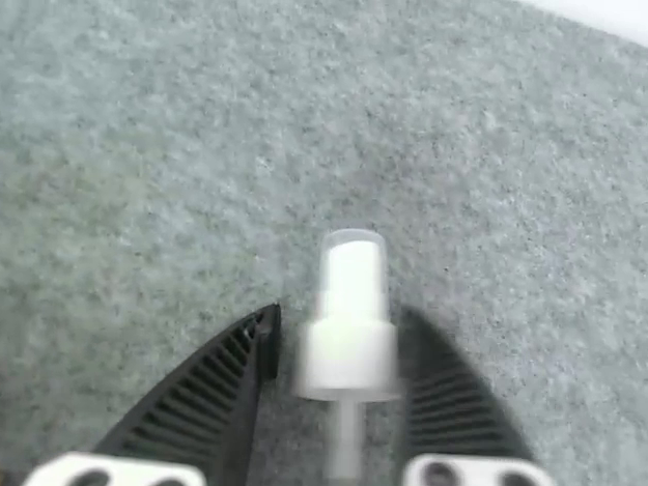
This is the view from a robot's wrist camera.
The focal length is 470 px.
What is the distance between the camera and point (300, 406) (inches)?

I'd say 5.3 inches.

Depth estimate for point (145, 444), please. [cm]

That's 8.3 centimeters.

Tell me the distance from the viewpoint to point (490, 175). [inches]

Somewhere near 6.7 inches.

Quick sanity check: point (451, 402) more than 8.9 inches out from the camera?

Nope

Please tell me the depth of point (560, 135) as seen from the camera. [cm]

I'd say 18.4 centimeters.

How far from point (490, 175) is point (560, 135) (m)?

0.040 meters

